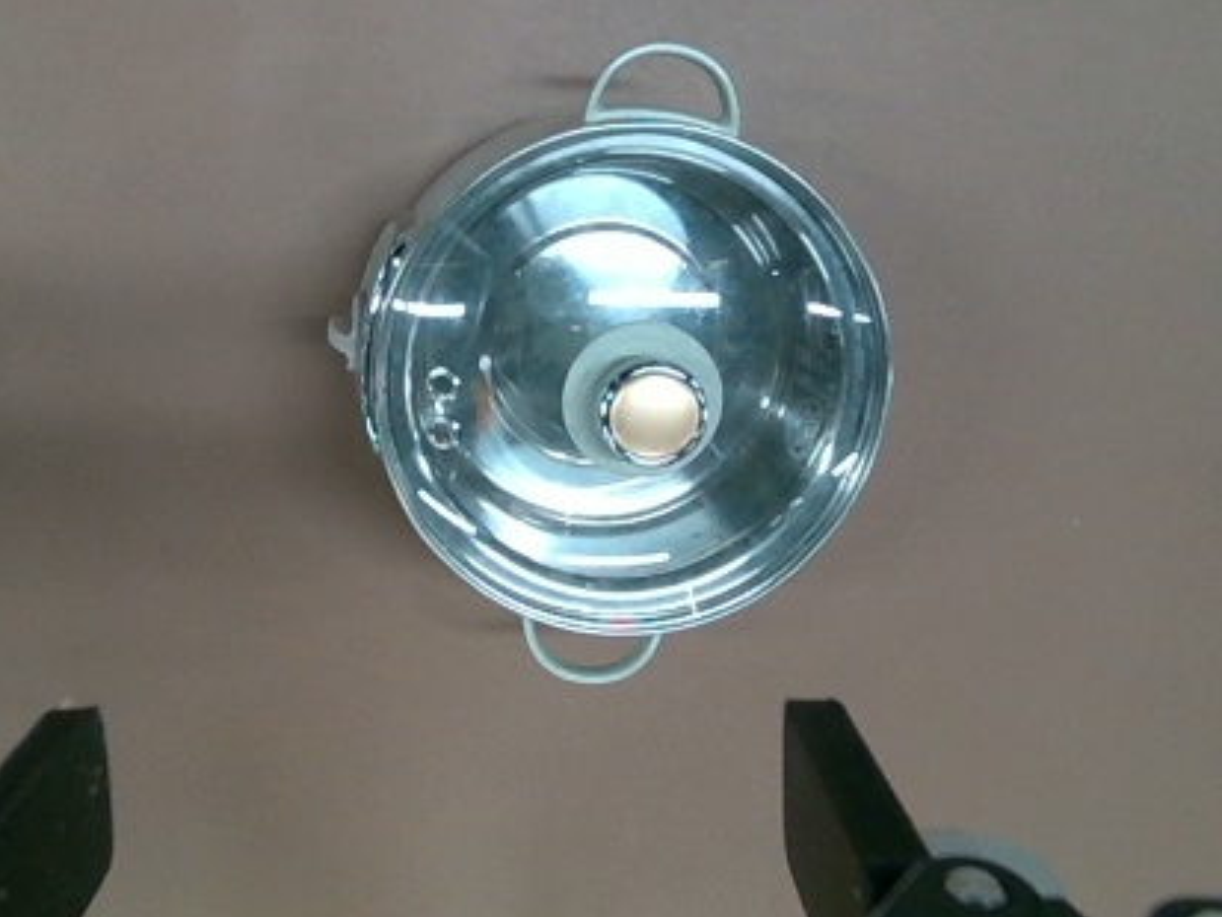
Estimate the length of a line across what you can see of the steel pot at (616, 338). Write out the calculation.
Physical size ≈ 24.1 cm
Edge pixels: (414, 526), (831, 213)
Size in pixels = sqrt((831 - 414)^2 + (526 - 213)^2) = 521 px
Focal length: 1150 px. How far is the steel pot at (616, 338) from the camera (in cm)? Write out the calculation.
Depth = focal length * physical size / size in pixels = 1150 * 24.1 / 521 = 53.2 cm
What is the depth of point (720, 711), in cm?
69.5
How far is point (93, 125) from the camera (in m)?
0.616
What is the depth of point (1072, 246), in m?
0.666
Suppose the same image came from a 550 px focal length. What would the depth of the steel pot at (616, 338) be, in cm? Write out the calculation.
Depth = focal length * physical size / size in pixels = 550 * 24.1 / 521 = 25.4 cm
